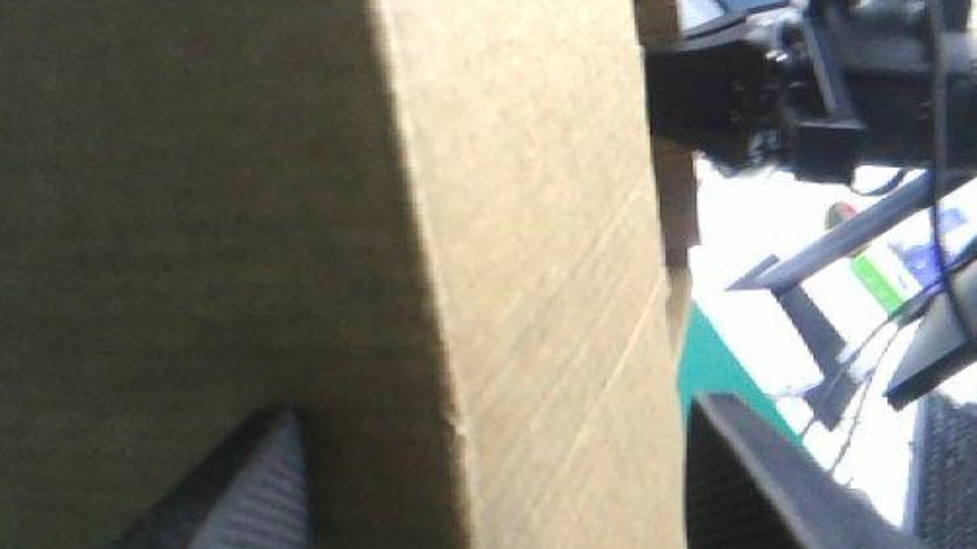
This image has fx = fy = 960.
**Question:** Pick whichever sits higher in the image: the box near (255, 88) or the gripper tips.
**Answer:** The box near (255, 88)

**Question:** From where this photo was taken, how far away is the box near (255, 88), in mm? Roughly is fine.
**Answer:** 107 millimeters

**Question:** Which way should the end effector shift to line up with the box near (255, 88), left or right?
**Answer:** Left

